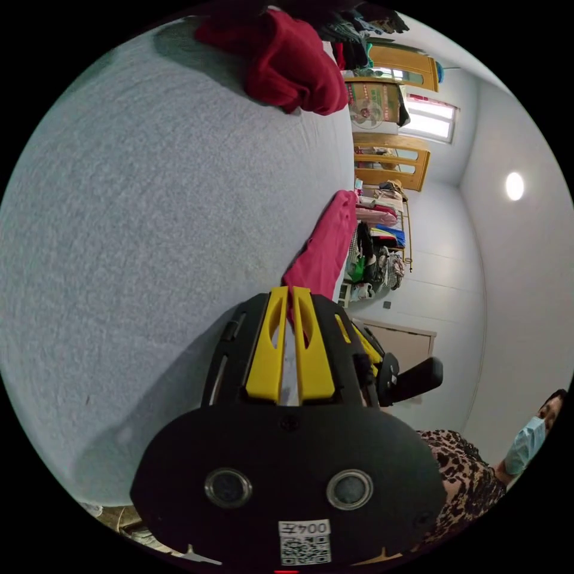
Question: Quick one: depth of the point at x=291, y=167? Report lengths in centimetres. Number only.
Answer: 17.6

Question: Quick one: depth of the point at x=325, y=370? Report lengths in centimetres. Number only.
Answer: 7.0

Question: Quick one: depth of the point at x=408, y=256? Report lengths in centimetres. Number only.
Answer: 211.6

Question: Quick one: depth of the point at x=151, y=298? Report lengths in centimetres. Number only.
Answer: 7.0

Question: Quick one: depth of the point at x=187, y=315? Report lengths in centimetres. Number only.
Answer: 9.4

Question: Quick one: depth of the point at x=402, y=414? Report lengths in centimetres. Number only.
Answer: 155.5

